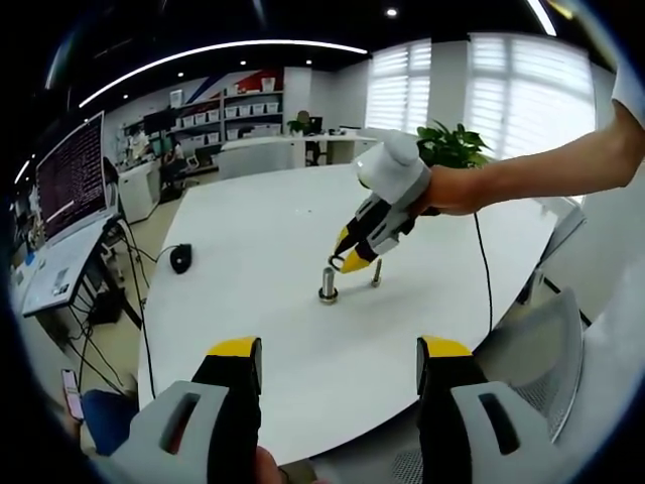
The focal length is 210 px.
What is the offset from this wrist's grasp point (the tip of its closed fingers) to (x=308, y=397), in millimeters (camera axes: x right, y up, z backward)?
(-37, -140, -114)

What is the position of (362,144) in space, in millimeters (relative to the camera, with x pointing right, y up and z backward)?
(429, 1558, -2982)

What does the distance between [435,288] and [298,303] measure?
0.916 feet

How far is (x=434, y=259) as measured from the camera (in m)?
0.49

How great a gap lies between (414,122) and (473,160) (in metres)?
2.64

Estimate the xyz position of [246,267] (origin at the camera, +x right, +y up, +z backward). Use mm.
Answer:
(-194, -46, -443)

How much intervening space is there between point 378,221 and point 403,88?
12.175ft

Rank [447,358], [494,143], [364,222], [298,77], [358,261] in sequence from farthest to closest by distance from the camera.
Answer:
1. [298,77]
2. [494,143]
3. [364,222]
4. [358,261]
5. [447,358]

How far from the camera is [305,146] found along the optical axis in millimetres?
3089

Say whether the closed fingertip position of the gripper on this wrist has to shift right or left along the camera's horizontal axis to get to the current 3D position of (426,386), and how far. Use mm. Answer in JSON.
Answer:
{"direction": "right", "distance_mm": 35}

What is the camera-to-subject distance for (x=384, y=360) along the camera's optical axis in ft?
0.92

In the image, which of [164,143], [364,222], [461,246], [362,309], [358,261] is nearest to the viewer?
[358,261]

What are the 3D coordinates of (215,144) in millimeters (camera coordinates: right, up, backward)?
(-2519, 2160, -3639)

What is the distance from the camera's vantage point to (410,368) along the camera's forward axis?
0.870 ft

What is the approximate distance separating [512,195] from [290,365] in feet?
1.22

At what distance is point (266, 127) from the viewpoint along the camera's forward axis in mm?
3959

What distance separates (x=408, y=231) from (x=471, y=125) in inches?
110.80

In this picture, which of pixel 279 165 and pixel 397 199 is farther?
pixel 279 165

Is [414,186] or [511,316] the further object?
[511,316]

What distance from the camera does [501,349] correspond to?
0.28 m

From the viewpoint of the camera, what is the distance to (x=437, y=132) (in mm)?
829

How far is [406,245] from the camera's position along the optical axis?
53.8cm

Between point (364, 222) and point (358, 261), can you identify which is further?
point (364, 222)

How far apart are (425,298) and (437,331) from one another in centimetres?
7.8

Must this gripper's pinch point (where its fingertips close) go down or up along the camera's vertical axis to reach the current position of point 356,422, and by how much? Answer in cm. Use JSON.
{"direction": "down", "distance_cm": 16.3}

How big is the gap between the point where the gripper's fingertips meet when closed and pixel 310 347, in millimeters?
208

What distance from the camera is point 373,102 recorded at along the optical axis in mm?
3417
